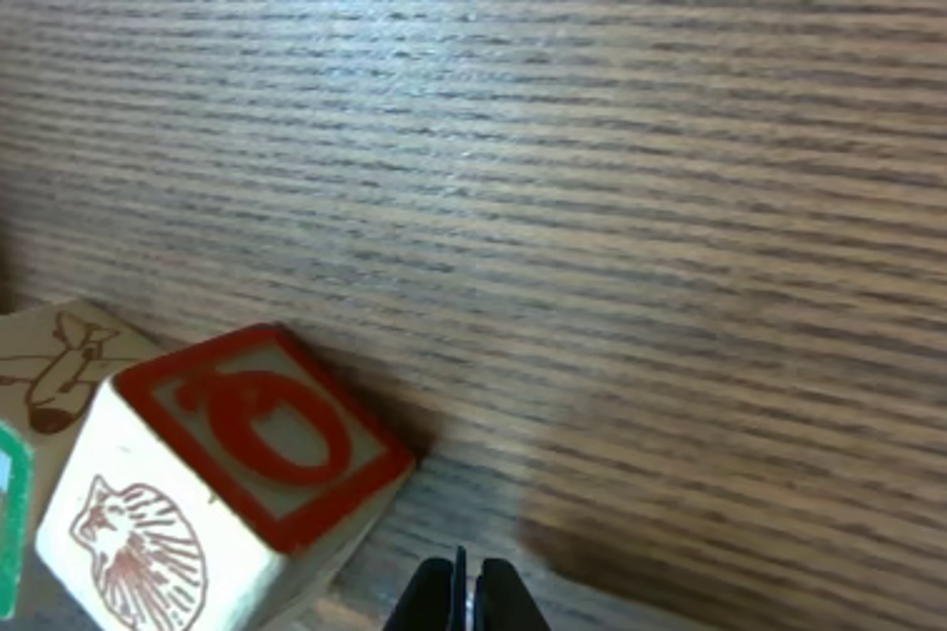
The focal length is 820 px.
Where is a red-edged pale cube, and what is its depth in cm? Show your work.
Position in the image: (234, 474)
Edges: (88, 612), (327, 373)
Size in the image = sqrt((327 - 88)^2 + (612 - 373)^2) = 338 px
Actual size: about 4.0 cm
Distance from the camera = focal length * actual size / size in the image = 820 * 4.0 / 338 = 9.7 cm
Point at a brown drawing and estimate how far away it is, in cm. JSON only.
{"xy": [134, 529], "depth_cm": 9.2}
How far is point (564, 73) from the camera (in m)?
0.09
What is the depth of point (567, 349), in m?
0.10
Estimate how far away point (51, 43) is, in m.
0.12
